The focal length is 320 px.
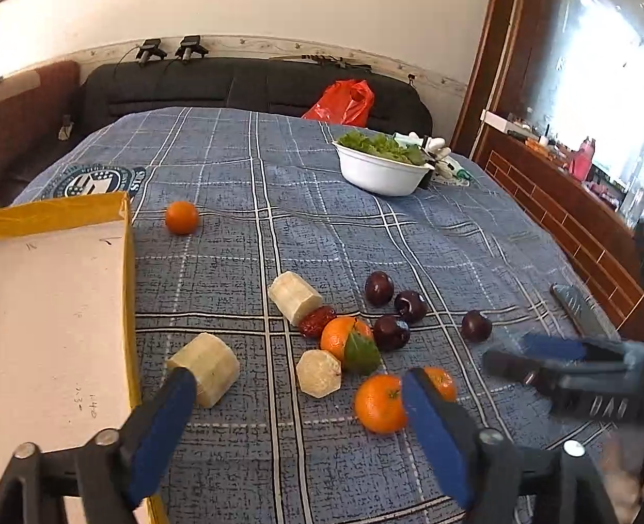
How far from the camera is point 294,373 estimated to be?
20.4cm

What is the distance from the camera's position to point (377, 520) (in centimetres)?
12.8

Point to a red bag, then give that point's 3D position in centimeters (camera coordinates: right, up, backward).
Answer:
(345,102), at (9.3, 59.2, -107.0)

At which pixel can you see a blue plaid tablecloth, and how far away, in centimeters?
(352, 243), 33.5 centimeters

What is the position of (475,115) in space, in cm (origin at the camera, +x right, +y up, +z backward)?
(86.7, 82.6, -149.4)

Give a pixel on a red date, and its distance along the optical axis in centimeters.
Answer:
(317, 321), 22.3 centimeters

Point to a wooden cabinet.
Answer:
(575, 212)

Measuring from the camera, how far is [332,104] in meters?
1.109

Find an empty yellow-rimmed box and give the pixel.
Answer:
(12,330)

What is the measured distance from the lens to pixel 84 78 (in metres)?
1.213

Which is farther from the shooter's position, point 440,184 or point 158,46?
point 158,46

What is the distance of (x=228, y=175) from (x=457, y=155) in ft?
2.015

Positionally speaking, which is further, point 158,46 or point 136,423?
point 158,46

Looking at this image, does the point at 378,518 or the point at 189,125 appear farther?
the point at 189,125

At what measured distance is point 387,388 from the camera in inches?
6.79

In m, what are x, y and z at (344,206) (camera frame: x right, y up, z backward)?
(0.028, 0.069, -0.397)

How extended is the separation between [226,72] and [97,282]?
1.450 metres

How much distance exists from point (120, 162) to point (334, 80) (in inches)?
52.15

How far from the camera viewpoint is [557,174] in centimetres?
89.4

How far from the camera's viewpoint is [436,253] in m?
0.356

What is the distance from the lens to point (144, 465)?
5.8 cm

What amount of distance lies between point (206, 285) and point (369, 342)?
0.459 ft
